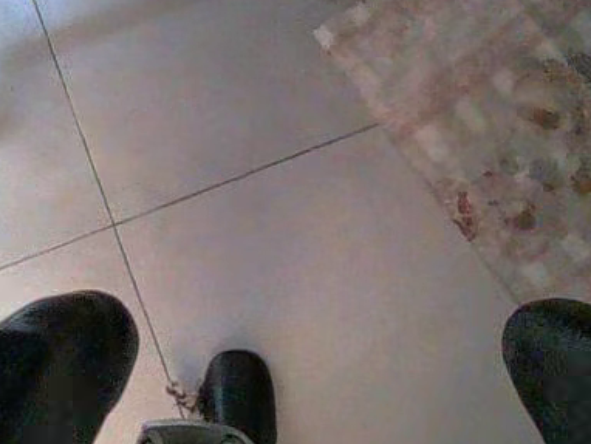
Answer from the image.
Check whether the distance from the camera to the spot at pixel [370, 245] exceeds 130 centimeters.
No.
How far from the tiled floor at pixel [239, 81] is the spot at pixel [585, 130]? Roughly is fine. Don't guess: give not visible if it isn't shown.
The tiled floor at pixel [239, 81] lies at a distance from the spot at pixel [585, 130] of about 36 centimeters.
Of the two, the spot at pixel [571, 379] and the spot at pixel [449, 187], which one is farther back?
When the spot at pixel [571, 379] and the spot at pixel [449, 187] are compared by camera distance, the farther is the spot at pixel [449, 187].
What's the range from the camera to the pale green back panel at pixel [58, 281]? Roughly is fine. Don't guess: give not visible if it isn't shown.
not visible
